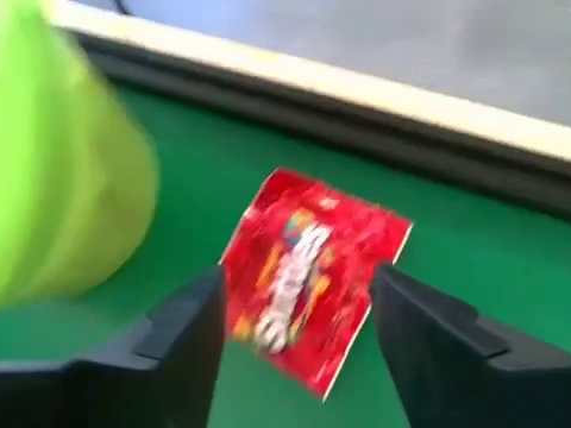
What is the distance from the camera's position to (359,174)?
187 millimetres

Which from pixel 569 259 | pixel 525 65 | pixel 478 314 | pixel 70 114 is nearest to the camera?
pixel 478 314

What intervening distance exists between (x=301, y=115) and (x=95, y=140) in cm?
9.5

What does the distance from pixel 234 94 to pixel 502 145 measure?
12.4 cm

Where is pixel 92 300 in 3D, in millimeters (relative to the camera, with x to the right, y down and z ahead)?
(-101, 45, 196)

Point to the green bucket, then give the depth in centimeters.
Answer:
[11, 202], 9.7 centimeters

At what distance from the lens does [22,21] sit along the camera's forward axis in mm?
91

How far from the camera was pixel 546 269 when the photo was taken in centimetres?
16.6

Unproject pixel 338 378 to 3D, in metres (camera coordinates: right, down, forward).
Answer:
(0.023, 0.073, 0.170)

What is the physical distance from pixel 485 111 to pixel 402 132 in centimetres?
3.8

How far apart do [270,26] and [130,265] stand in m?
0.152

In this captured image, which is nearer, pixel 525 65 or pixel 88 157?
pixel 88 157

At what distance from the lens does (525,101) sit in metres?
0.184

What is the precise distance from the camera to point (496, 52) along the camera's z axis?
0.192 m

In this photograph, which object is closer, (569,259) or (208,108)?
(569,259)

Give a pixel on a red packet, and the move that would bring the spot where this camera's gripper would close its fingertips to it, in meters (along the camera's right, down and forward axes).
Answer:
(313, 276), offset (0.007, 0.009, 0.063)

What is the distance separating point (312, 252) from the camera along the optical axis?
0.175m

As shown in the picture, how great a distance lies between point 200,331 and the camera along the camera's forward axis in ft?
0.240

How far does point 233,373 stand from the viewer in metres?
0.177
